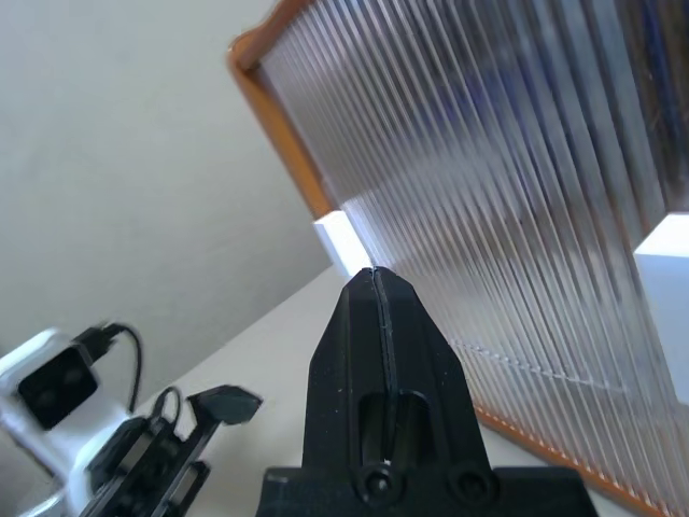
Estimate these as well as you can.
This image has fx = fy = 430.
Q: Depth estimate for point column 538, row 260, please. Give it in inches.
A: 6.7 inches
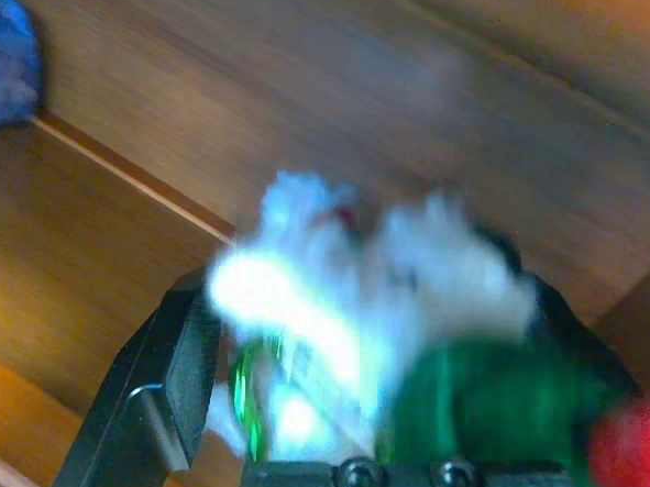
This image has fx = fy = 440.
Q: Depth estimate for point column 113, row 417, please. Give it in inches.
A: 2.6 inches
